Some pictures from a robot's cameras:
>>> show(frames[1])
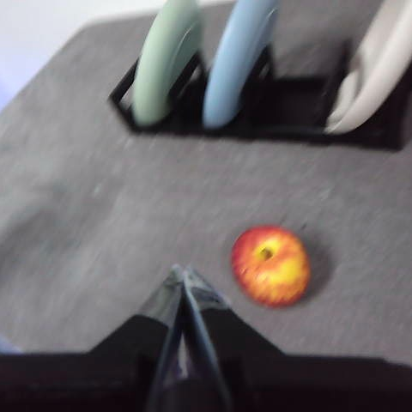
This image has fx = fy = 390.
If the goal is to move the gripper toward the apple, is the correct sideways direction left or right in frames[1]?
right
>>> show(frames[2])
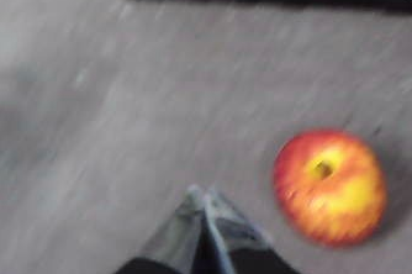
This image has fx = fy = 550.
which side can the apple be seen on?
right
